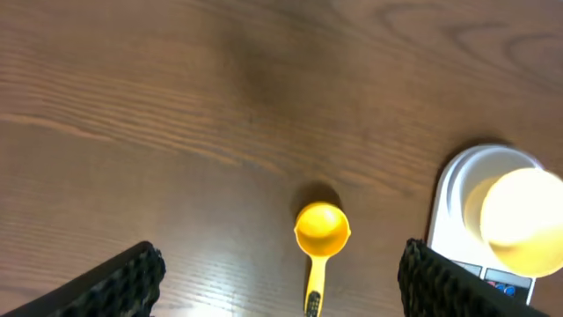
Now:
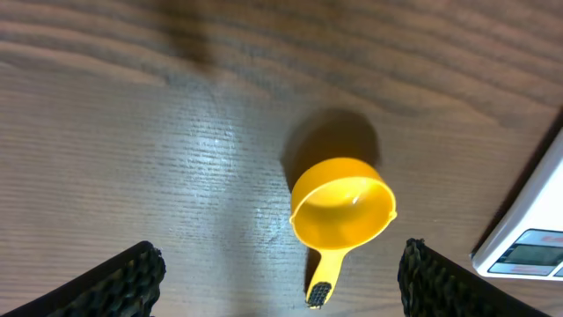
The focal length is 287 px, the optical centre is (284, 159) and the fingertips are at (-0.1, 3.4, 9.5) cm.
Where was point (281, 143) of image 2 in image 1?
[290, 197]
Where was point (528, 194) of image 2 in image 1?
[429, 233]
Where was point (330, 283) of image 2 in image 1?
[319, 293]
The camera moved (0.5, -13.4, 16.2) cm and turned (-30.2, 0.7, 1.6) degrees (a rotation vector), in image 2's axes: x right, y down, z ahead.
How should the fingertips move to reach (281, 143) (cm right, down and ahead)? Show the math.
In image 1: (290, 197)
Lens distortion: small
Corrected for the turn = (290, 197) rotated by (30.2, -0.7, -1.6) degrees = (286, 39)
Disparity in y = 39 - 143 = -104 px
Pixels from centre = 39 - 159 = -120 px
Depth = (focal length * move down - pixels from centre * move ahead) / disparity = (287 * (-13.4) - (-120) * 16.2) / (-104) = (-3845.8 - (-1944)) / (-104) = -1901.8 / (-104) = 18.3 cm
Right of the camera = (x - centre x) * depth / focal length = (281 - 284) * 18.3 / 287 = -0.2 cm
Down from the camera = (y - centre y) * depth / focal length = (143 - 159) * 18.3 / 287 = -1.0 cm
Offset = (right, down, depth) - fingertips = (-0.2, -1.0, 18.3) - (-0.1, 3.4, 9.5) = (-0.1, -4.4, 8.8) cm
If I closed now, would that point be between the fingertips? no
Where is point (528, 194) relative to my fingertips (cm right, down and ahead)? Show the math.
In image 1: (429, 233)
Lens distortion: small
Corrected for the turn = (429, 233) rotated by (30.2, -0.7, -1.6) degrees = (426, 74)
Disparity in y = 74 - 194 = -120 px
Pixels from centre = 74 - 159 = -85 px
Depth = (focal length * move down - pixels from centre * move ahead) / disparity = (287 * (-13.4) - (-85) * 16.2) / (-120) = (-3845.8 - (-1377)) / (-120) = -2468.8 / (-120) = 20.6 cm
Right of the camera: about 17.8 cm
Down from the camera: about 2.5 cm
Offset = (right, down, depth) - fingertips = (17.8, 2.5, 20.6) - (-0.1, 3.4, 9.5) = (17.9, -0.9, 11.1) cm
If I closed now, would that point be between the fingertips? no
